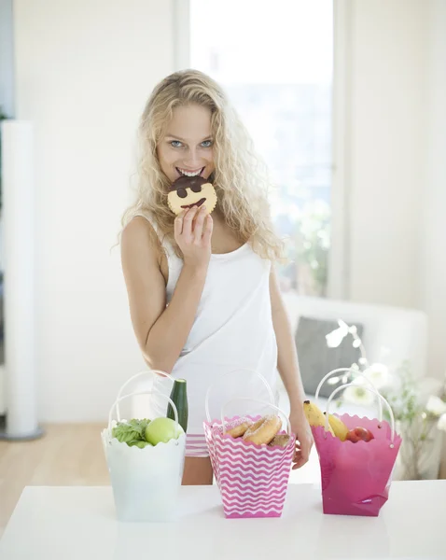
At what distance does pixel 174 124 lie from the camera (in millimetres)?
1534

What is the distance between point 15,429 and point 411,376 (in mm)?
2263

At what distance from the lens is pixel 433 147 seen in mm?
4234

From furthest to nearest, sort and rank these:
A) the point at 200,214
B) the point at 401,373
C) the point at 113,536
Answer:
the point at 401,373, the point at 200,214, the point at 113,536

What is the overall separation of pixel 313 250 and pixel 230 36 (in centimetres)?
142

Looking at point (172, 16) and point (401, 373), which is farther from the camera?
point (172, 16)

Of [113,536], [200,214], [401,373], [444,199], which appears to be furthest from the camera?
[444,199]

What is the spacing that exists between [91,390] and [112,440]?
11.3ft

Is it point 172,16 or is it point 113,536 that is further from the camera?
point 172,16

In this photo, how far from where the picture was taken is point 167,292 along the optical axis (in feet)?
5.17

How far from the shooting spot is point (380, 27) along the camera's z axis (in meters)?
4.39

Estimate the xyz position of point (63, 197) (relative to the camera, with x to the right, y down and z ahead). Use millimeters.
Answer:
(-970, -503, 4438)

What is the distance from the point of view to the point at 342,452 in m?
1.22

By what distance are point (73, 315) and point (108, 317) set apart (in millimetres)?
219

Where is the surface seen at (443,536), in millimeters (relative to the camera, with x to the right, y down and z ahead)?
(358, 416, 1182)

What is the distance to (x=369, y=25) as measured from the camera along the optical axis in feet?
14.4

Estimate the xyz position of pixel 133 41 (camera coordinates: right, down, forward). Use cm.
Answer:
(-54, -144, 439)

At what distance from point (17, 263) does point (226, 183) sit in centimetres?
271

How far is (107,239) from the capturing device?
4477 mm

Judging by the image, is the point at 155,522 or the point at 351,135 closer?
the point at 155,522

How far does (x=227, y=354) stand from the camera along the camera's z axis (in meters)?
1.55

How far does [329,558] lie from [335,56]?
3.84m

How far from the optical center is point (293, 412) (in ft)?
5.29
